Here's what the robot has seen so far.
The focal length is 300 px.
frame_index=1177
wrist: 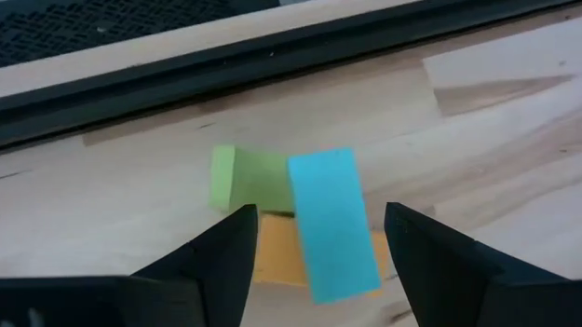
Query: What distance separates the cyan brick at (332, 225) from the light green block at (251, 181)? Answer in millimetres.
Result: ~44 millimetres
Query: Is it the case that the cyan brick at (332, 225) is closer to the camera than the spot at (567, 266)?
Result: Yes
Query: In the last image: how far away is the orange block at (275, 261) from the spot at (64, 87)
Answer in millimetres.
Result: ~127 millimetres
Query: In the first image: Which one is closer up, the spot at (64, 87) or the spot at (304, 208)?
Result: The spot at (304, 208)
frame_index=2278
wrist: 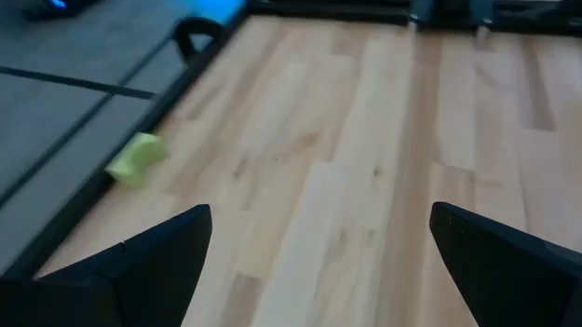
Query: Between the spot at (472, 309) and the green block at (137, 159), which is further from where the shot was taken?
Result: The green block at (137, 159)
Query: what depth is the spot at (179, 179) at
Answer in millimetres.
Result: ~364 millimetres
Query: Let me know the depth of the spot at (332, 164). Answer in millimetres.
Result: ~352 millimetres
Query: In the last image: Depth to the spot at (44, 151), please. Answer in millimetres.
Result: ~1759 millimetres
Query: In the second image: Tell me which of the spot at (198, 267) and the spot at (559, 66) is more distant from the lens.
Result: The spot at (559, 66)
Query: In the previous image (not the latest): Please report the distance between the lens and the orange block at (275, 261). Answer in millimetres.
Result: ~129 millimetres
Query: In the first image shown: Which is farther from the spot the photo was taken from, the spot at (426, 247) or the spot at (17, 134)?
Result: The spot at (17, 134)
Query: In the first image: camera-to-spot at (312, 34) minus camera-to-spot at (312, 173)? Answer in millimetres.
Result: ~37 millimetres
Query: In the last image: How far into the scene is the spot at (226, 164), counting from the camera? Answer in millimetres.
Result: ~370 millimetres
